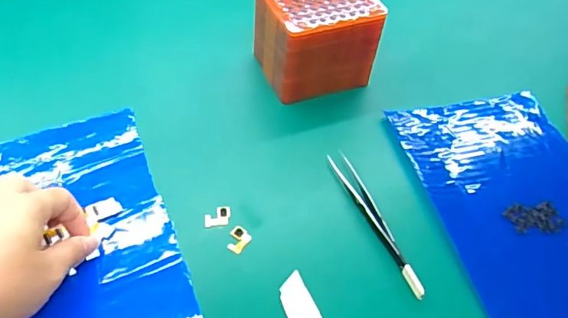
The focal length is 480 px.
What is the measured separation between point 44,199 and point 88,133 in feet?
0.407

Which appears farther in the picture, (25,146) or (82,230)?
(25,146)

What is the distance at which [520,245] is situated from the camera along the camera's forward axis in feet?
1.135

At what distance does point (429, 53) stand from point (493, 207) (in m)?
0.190

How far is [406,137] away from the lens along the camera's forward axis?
40.2cm

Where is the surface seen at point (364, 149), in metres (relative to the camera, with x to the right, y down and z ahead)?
(0.067, -0.008, 0.397)

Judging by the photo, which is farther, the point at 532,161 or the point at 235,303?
the point at 532,161

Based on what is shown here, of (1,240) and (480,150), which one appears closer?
(1,240)

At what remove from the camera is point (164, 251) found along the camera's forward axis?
33.3 cm

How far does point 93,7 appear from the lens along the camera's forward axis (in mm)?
519

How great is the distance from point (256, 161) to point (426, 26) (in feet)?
0.868

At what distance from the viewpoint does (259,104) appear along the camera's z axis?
0.428 metres

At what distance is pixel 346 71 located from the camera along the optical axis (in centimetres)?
42.2

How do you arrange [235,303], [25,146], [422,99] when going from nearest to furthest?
[235,303]
[25,146]
[422,99]

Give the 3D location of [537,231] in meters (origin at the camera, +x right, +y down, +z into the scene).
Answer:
(0.187, 0.053, 0.352)

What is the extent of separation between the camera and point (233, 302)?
12.12 inches

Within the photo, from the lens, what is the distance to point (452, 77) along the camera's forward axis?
46.5 centimetres

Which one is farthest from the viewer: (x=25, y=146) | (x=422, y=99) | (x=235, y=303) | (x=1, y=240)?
(x=422, y=99)

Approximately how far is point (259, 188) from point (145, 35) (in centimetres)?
22.9

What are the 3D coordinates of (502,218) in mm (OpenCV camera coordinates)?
(165, 45, 359)

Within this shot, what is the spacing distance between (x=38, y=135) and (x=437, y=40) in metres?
0.392

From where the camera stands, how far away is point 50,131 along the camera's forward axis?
39.5 cm

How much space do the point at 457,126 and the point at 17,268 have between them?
350 mm
